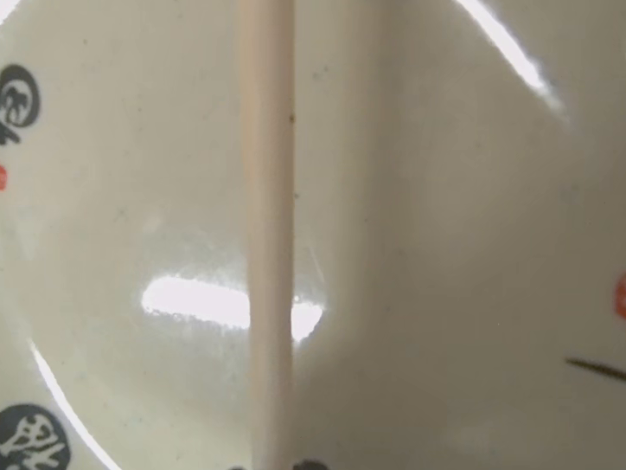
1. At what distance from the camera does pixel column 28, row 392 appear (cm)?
It's about 11.6 cm away.
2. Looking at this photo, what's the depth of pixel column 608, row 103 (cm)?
The depth is 7.8 cm.
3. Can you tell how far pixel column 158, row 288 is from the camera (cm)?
Pixel column 158, row 288 sits about 10.5 cm away.
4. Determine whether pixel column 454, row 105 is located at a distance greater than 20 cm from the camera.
Nope.
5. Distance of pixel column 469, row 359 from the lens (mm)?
The depth is 95 mm.
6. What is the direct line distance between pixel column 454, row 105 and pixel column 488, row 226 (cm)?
1.7 cm or so.
